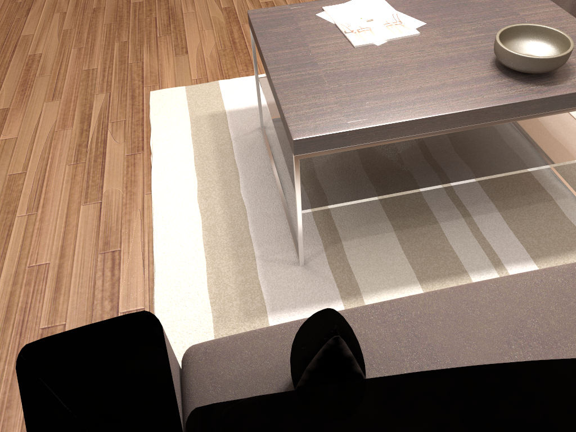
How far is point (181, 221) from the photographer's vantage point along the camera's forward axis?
1934 millimetres

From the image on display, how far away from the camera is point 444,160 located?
67.2 inches

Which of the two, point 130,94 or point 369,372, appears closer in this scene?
point 369,372

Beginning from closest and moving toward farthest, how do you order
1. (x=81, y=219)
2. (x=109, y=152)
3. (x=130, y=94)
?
(x=81, y=219)
(x=109, y=152)
(x=130, y=94)

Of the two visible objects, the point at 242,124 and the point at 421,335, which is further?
the point at 242,124

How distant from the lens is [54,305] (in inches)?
66.9

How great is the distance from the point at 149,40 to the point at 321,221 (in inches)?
72.8

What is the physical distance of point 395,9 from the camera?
6.17 ft

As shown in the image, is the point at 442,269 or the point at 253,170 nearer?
the point at 442,269

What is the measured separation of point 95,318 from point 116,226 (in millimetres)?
417

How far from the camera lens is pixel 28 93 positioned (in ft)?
8.78

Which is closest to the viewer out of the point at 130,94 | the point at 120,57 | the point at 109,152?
the point at 109,152

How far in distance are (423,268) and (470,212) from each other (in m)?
0.34

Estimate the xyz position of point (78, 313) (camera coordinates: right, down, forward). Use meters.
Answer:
(-0.70, 0.33, 1.67)

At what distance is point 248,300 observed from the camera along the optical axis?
166 cm

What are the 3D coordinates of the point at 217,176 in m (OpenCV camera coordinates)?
(-0.30, -0.17, 2.11)

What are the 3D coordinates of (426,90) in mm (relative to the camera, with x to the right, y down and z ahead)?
(412, -373, 1487)

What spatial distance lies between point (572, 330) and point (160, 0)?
3.36 meters

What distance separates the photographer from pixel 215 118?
94.6 inches

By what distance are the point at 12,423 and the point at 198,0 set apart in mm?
2863

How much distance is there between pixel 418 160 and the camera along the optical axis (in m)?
1.71

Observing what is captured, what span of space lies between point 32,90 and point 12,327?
61.3 inches

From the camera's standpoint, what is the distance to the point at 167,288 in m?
1.71
